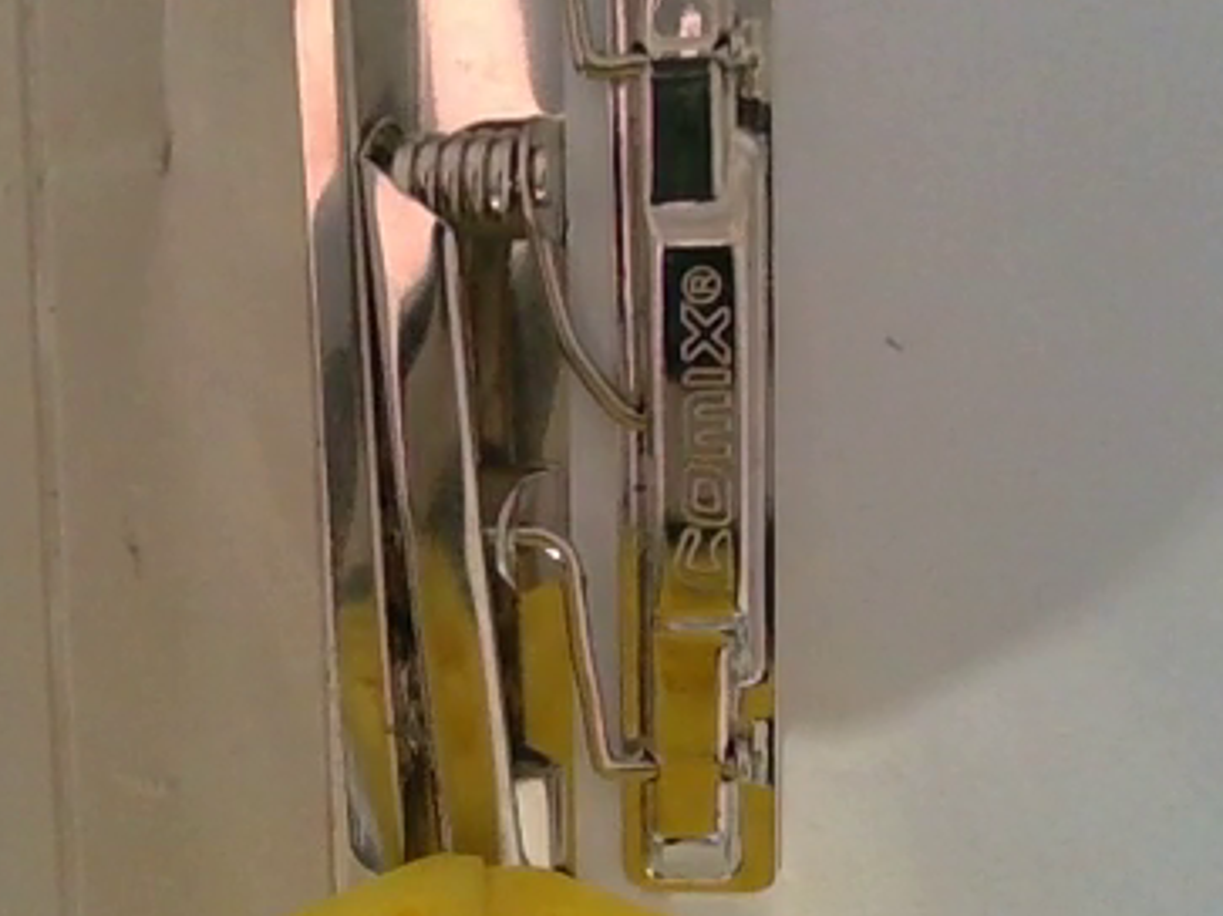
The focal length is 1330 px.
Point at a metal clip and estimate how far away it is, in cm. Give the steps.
Position in the image: (436, 8)
Edges: (316, 279), (770, 272)
Span in pixels = sqrt((770 - 316)^2 + (279 - 272)^2) = 454 px
Real span ≈ 3.2 cm
Distance = focal length * real span / span in pixels = 1330 * 3.2 / 454 = 9.4 cm
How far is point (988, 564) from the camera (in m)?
0.09
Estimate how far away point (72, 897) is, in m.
0.10
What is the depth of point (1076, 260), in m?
0.09
